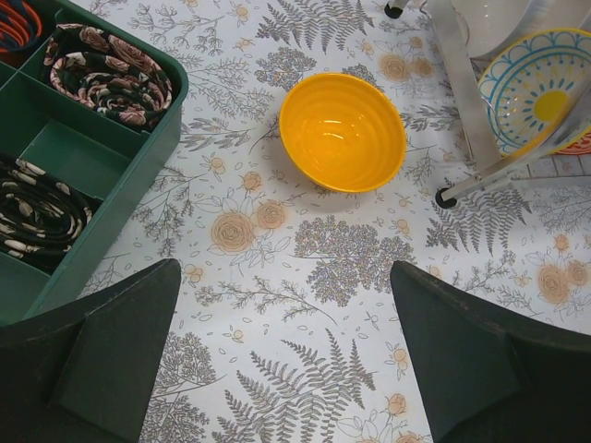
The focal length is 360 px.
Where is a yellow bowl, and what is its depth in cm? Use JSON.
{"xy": [342, 128], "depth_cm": 38.1}
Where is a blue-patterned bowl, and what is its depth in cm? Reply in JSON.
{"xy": [538, 74], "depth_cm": 37.5}
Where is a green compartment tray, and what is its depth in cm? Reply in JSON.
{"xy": [112, 161], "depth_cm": 32.9}
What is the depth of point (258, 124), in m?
0.38
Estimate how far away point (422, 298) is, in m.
0.12
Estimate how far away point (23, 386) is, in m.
0.06
